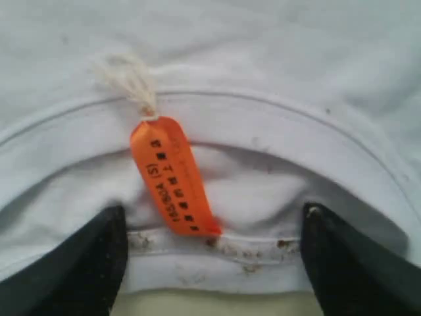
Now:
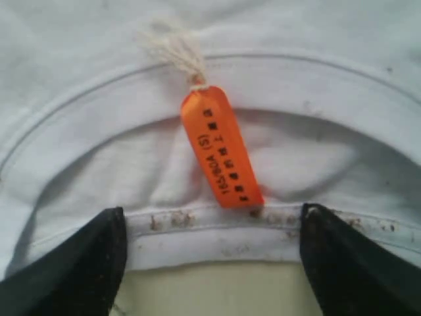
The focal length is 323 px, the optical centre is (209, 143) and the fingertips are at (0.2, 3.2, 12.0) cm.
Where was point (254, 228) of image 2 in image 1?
[211, 257]
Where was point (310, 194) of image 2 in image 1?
[263, 227]
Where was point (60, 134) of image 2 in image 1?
[13, 163]
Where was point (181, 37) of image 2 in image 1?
[136, 70]
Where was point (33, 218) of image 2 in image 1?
out of view
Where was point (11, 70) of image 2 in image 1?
out of view
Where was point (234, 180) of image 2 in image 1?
[184, 209]
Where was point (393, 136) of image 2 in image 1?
[334, 171]
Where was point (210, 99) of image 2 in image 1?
[158, 130]
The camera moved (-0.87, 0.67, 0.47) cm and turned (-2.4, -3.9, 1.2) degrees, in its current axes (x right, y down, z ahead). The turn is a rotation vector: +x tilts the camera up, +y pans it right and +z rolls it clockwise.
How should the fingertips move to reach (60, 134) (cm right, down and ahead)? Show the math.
In image 1: (13, 163)
Lens distortion: small
Without the rotation = (13, 163) rotated by (2.4, 3.9, -1.2) degrees = (43, 153)
Shift in y = 153 - 134 = 19 px
Pixels from centre = 153 - 143 = 10 px
Depth = (focal length * move down - pixels from centre * move ahead) / shift = (323 * 0.67 - 10 * 0.47) / 19 = (216.41 - 4.7) / 19 = 211.71 / 19 = 11.1 cm
Right of the camera = (x - centre x) * depth / focal length = (60 - 209) * 11.1 / 323 = -5.1 cm
Down from the camera = (y - centre y) * depth / focal length = (134 - 143) * 11.1 / 323 = -0.3 cm
From the fingertips = (right, down, depth) - fingertips = (-5.1, -0.3, 11.1) - (0.2, 3.2, 12.0) = (-5.3, -3.5, -0.9) cm
Between the fingers? no
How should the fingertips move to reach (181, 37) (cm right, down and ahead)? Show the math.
In image 1: (136, 70)
Lens distortion: small
Without the rotation = (136, 70) rotated by (2.4, 3.9, -1.2) degrees = (157, 58)
Shift in x = 157 - 181 = -24 px
Pixels from centre = 157 - 209 = -52 px
Depth = (focal length * move right - pixels from centre * move ahead) / shift = (323 * (-0.87) - (-52) * 0.47) / (-24) = (-281.01 - (-24.44)) / (-24) = -256.57 / (-24) = 10.7 cm
Right of the camera = (x - centre x) * depth / focal length = (181 - 209) * 10.7 / 323 = -0.9 cm
Down from the camera = (y - centre y) * depth / focal length = (37 - 143) * 10.7 / 323 = -3.5 cm
From the fingertips = (right, down, depth) - fingertips = (-0.9, -3.5, 10.7) - (0.2, 3.2, 12.0) = (-1.1, -6.7, -1.3) cm
Between the fingers? no
